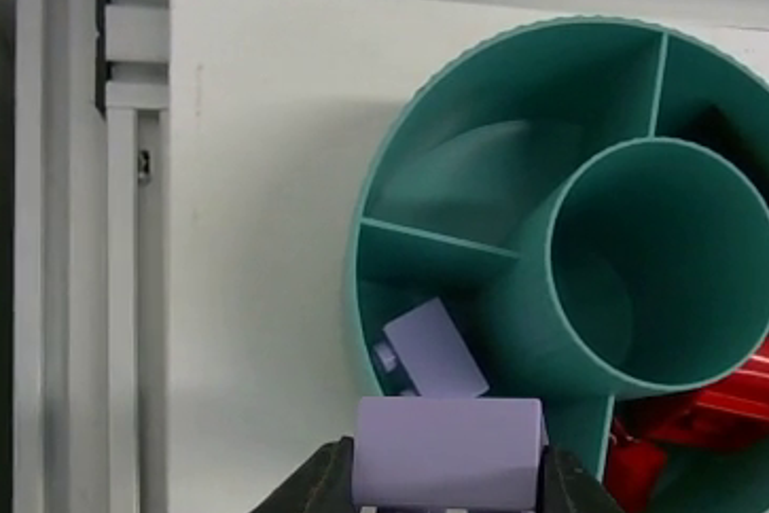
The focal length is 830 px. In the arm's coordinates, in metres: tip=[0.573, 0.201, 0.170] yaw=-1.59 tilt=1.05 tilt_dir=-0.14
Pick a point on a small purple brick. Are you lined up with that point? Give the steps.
Small purple brick: at (426, 346)
Going straight down, the gripper lands at: (451, 466)
Error right in the image ≈ 0.006 m (measured in the arm's xy plane; from this camera angle, the point appears left of the landing spot)
Error up in the image ≈ 0.038 m
Image right, in the arm's axes = (cos(yaw), sin(yaw)) = (cos(-1.59), sin(-1.59)) = (-0.019, -1.000)
Image up, in the arm's axes = (-sin(yaw), cos(yaw)) = (1.000, -0.019)
Move = error right · image right + error up · image up = 0.006 · (-0.019, -1.000) + 0.038 · (1.000, -0.019) = (0.038, -0.007) m
New position = tip + move = (0.573, 0.201) + (0.038, -0.007) = (0.611, 0.194) m
Distance to move = √(0.038² + (-0.007)²) = 0.039 m
Lined up (within 0.02 m)? 0.039 ≥ 0.02, so no
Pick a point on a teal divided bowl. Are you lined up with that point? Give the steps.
Teal divided bowl: at (615, 204)
Going straight down, the gripper lands at: (451, 466)
Error right in the image ≈ 0.061 m
Error up in the image ≈ 0.080 m
Image right, in the arm's axes = (cos(yaw), sin(yaw)) = (cos(-1.59), sin(-1.59)) = (-0.019, -1.000)
Image up, in the arm's axes = (-sin(yaw), cos(yaw)) = (1.000, -0.019)
Move = error right · image right + error up · image up = 0.061 · (-0.019, -1.000) + 0.080 · (1.000, -0.019) = (0.079, -0.063) m
New position = tip + move = (0.573, 0.201) + (0.079, -0.063) = (0.652, 0.138) m
Distance to move = √(0.079² + (-0.063)²) = 0.101 m
Lined up (within 0.02 m)? 0.101 ≥ 0.02, so no
